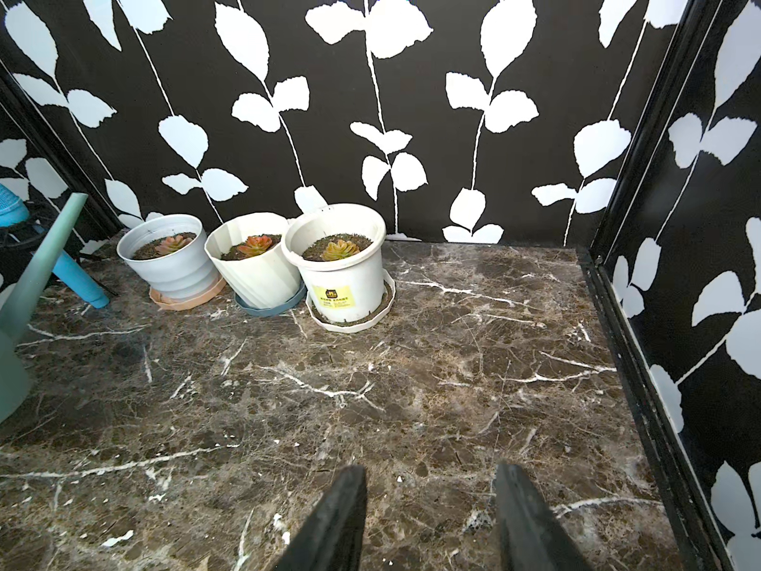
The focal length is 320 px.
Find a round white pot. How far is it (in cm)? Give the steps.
Position in the image: (179, 274)
Opposite edges: (151, 220), (187, 299)
Apparent span = sqrt((187 - 151)^2 + (299 - 220)^2) = 87 px
True span: about 15.7 cm
Depth = focal length * true span / apparent span = 320 * 15.7 / 87 = 57.7 cm
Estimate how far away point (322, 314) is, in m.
0.583
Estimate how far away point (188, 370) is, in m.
0.518
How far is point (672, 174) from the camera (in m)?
0.530
